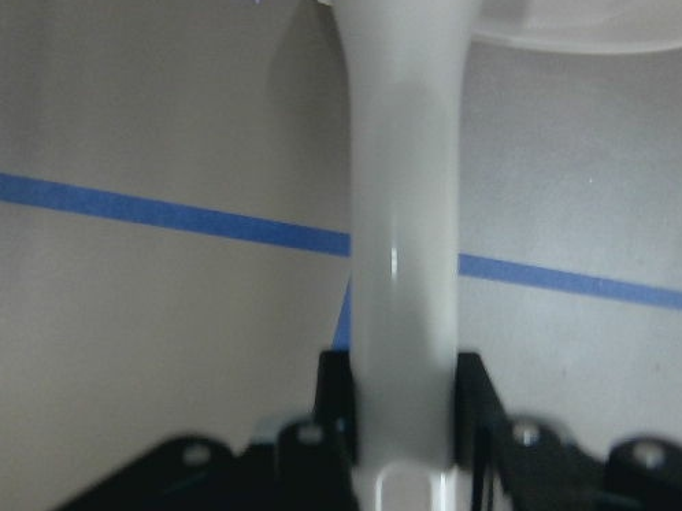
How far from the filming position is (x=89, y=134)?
0.221 m

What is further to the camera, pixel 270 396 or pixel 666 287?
pixel 666 287

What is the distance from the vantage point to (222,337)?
253 mm

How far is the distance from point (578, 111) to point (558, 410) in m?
0.140

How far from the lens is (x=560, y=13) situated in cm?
25.6

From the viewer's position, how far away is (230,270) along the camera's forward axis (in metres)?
0.247

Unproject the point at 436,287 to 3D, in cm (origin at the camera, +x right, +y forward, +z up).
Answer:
(2.0, 13.3, -0.7)

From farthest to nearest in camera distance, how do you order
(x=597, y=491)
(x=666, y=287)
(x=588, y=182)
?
(x=666, y=287) > (x=588, y=182) > (x=597, y=491)

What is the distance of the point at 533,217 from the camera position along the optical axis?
0.276 m

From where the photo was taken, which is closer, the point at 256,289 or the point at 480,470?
the point at 480,470

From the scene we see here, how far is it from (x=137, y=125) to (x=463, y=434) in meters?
0.154

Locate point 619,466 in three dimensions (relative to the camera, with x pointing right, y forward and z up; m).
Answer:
(0.046, 0.105, -0.035)

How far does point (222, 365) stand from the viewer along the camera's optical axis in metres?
0.255

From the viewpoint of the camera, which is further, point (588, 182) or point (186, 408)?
point (588, 182)

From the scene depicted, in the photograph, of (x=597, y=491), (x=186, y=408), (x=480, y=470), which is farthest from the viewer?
(x=186, y=408)

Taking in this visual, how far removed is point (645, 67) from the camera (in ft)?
0.897

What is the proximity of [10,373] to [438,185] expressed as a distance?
183mm

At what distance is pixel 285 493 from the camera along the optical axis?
96 mm

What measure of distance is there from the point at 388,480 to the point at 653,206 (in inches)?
8.52

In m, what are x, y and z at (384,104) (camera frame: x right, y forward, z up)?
(0.009, 0.129, 0.030)

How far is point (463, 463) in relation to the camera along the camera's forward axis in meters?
0.142

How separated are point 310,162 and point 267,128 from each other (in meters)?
0.020

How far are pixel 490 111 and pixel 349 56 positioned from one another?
0.459 ft
